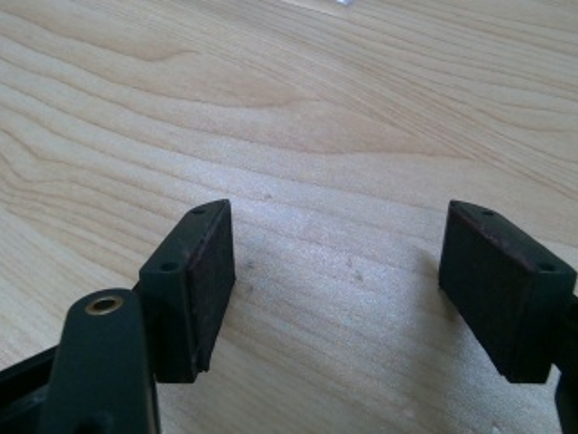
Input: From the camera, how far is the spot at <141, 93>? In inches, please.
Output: 5.8 inches or so.
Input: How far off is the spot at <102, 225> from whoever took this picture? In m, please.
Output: Depth: 0.121 meters.
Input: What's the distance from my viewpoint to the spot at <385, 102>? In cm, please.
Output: Close to 14.1 centimeters.
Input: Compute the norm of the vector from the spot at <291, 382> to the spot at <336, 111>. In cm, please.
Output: That's roughly 9.0 centimeters.
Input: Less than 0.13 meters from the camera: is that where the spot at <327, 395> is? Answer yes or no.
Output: Yes.
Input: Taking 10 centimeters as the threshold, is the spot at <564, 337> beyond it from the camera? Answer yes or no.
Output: No.
